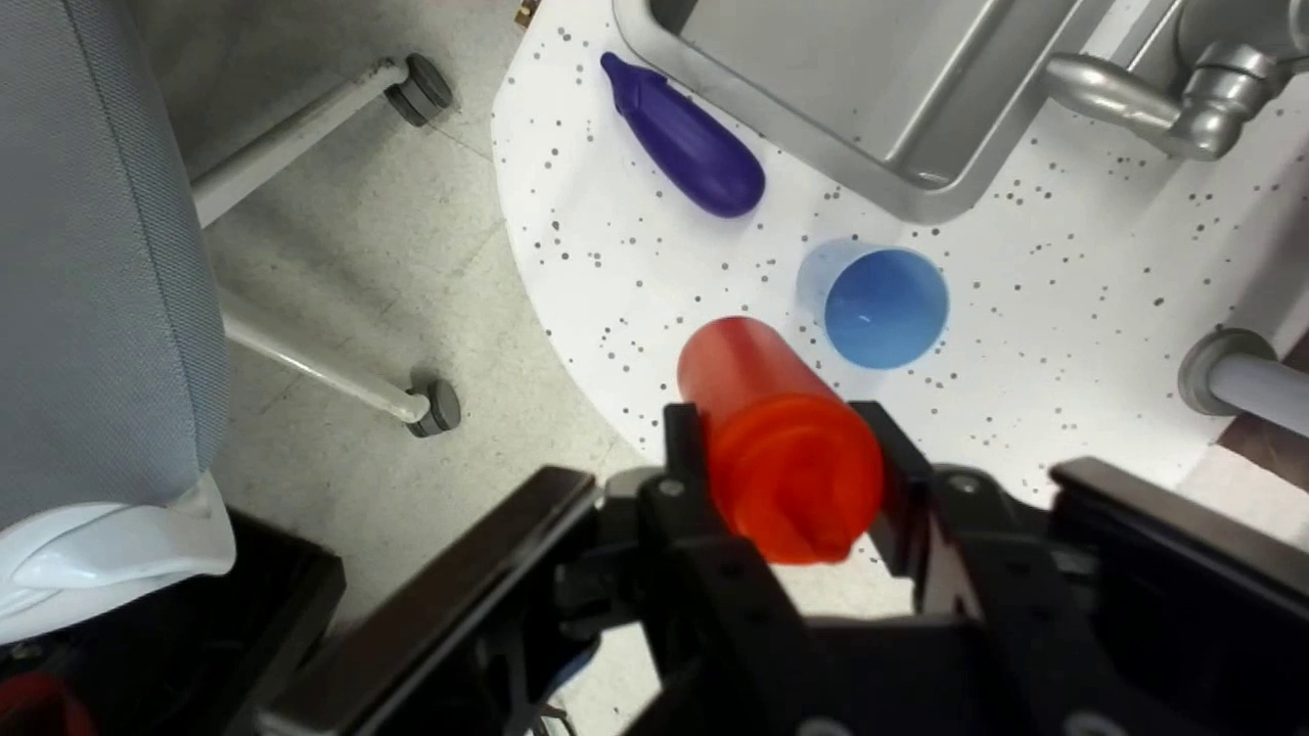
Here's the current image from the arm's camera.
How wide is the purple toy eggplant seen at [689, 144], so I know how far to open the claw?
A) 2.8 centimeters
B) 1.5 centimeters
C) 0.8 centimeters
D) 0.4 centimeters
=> A) 2.8 centimeters
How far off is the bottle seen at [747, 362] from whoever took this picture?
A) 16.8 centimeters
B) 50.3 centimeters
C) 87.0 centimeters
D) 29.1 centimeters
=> A) 16.8 centimeters
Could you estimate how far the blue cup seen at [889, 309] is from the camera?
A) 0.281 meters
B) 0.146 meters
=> A) 0.281 meters
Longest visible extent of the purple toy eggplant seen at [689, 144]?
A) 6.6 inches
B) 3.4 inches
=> B) 3.4 inches
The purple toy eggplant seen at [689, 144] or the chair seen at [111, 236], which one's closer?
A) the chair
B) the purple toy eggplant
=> B) the purple toy eggplant
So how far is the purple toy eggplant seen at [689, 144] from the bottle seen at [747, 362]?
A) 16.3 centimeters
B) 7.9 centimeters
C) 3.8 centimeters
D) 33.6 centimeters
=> A) 16.3 centimeters
